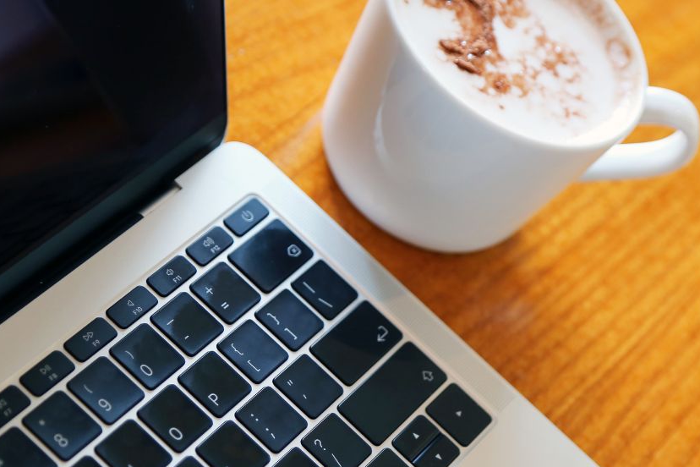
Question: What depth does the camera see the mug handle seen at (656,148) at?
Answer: ~43.6 cm

